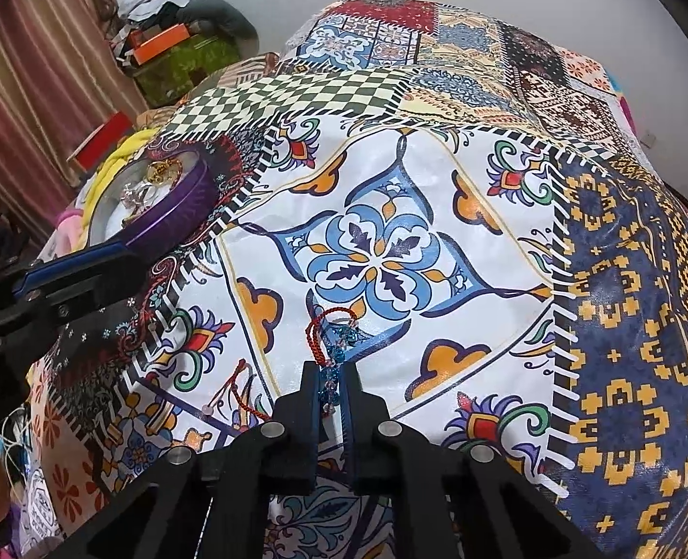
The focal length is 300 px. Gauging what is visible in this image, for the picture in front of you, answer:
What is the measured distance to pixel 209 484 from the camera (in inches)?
2.25

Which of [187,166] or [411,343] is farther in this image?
[187,166]

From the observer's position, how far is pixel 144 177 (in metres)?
0.19

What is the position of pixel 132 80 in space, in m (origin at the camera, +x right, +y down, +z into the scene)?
(-1.151, -1.162, 1.076)

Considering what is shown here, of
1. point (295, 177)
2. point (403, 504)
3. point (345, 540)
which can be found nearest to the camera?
point (403, 504)

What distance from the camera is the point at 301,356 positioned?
126 mm

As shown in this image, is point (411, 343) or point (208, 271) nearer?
point (411, 343)

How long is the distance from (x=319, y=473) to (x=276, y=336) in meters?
0.06

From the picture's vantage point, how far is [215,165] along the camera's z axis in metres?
0.22

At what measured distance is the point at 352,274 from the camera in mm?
148

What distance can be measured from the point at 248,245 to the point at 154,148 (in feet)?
0.65

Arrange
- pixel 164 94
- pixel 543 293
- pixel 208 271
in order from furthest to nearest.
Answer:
pixel 164 94
pixel 208 271
pixel 543 293

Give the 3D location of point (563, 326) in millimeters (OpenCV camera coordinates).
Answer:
(102, 19, 109)

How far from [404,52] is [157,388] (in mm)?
611

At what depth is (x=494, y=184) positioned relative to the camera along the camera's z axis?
0.15 metres

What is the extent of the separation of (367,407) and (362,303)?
58mm

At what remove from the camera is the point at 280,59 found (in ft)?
1.61

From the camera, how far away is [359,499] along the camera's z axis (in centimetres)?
9.2

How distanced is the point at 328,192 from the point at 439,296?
0.286 feet

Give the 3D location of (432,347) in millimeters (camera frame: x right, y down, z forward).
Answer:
(39, 29, 124)

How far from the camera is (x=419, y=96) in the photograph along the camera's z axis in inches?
7.97

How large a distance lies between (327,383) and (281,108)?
0.689ft

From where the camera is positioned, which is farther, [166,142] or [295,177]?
[166,142]
